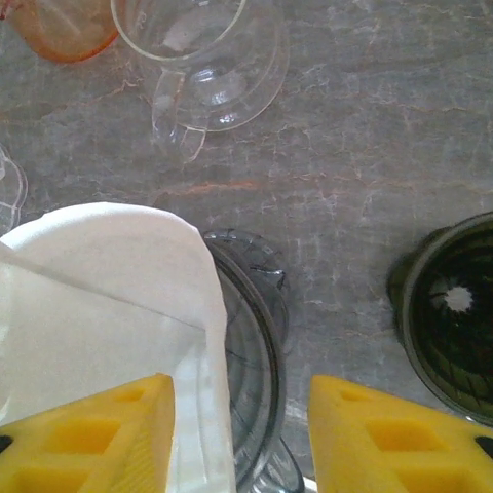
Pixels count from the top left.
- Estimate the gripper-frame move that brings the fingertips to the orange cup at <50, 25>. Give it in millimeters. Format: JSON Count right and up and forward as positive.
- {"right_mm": -160, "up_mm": 91, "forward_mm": 312}
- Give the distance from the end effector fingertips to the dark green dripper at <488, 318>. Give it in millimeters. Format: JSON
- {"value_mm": 229}
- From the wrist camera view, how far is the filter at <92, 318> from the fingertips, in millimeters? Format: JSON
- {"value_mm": 83}
